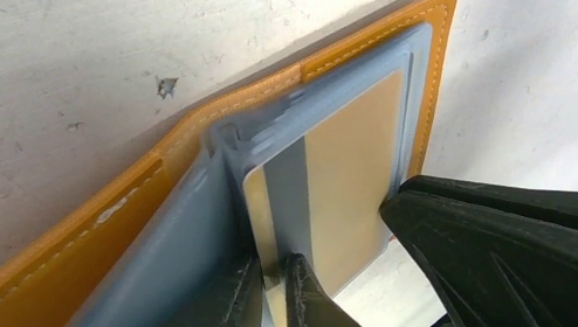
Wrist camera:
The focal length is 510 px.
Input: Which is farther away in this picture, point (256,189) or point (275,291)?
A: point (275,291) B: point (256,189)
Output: A
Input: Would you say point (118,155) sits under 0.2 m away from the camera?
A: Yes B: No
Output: A
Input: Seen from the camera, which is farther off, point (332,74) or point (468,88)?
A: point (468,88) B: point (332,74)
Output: A
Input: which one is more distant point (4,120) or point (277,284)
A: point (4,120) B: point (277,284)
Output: B
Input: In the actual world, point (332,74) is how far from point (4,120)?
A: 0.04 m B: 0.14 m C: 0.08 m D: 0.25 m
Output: C
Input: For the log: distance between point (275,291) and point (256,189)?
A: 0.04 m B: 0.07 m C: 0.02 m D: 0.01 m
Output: A
